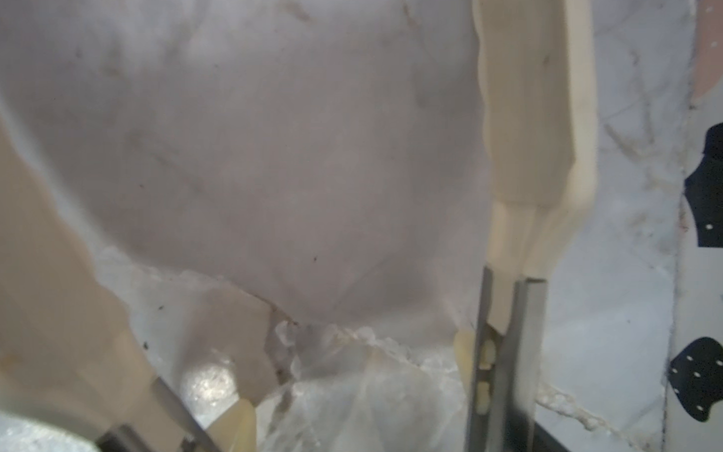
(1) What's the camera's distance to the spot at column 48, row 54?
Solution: approximately 0.073 meters
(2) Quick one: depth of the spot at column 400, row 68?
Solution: approximately 0.094 meters
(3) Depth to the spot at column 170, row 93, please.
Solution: approximately 0.081 meters
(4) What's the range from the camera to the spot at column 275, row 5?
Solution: approximately 0.083 meters
